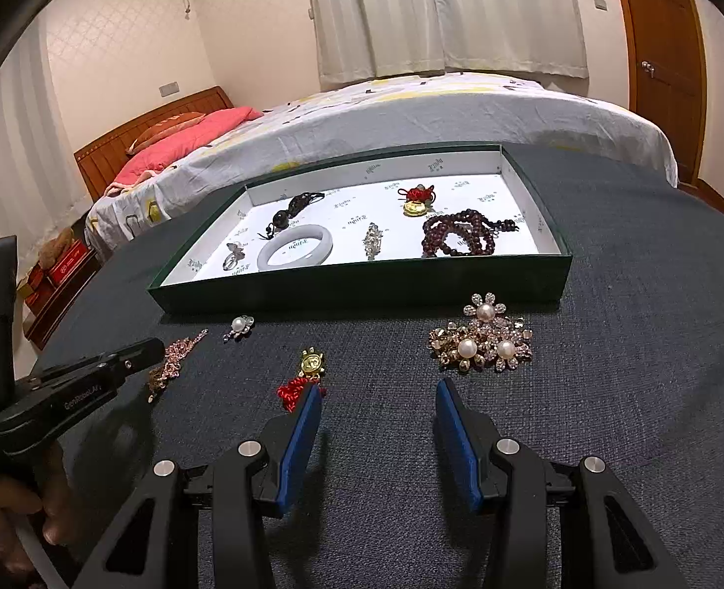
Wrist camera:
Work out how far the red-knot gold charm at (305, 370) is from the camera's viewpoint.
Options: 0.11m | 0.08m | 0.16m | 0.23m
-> 0.16m
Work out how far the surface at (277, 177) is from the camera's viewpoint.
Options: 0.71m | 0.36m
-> 0.36m
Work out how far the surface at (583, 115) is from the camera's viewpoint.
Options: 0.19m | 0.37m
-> 0.37m
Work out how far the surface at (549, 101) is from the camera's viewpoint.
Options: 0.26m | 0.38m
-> 0.38m
